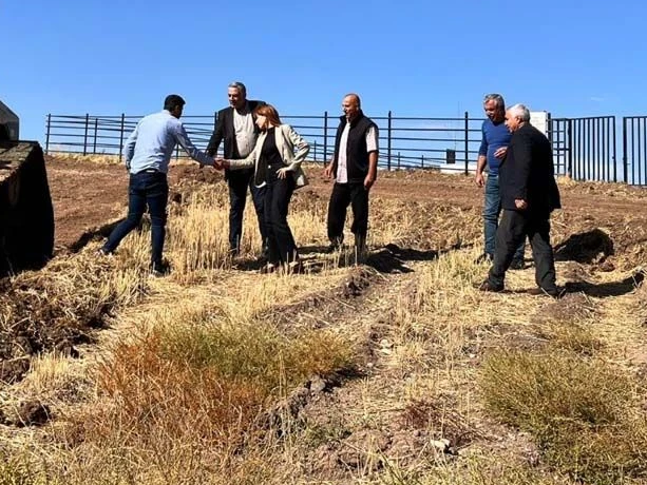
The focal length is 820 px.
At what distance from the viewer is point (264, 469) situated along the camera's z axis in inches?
120

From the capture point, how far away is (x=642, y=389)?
15.4ft

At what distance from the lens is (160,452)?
3197 millimetres

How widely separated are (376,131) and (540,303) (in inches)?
108

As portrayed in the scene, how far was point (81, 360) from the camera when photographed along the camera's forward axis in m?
5.06

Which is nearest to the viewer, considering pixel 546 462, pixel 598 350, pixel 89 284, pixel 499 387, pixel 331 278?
pixel 546 462

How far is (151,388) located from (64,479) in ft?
3.46

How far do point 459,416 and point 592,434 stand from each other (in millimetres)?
628

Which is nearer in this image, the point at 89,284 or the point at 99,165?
the point at 89,284

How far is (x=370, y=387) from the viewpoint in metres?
4.70

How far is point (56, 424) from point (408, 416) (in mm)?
1691

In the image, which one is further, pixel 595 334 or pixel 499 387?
pixel 595 334

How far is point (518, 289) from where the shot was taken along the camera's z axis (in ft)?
26.0

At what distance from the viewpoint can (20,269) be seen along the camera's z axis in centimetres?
825

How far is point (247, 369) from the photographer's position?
452cm

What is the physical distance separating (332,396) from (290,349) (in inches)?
21.6

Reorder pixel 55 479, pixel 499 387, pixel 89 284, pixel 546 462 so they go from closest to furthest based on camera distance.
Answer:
pixel 55 479, pixel 546 462, pixel 499 387, pixel 89 284

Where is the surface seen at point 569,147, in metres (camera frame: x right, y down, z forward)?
(6.84, -2.72, 24.18)

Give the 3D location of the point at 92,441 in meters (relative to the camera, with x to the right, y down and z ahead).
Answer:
(-0.99, 0.86, 3.45)

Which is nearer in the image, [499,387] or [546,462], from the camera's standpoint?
[546,462]

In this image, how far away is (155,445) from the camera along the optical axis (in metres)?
3.32

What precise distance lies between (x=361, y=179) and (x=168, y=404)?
5.33 meters

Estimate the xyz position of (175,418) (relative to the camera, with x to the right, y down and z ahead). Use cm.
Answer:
(-67, 79, 366)
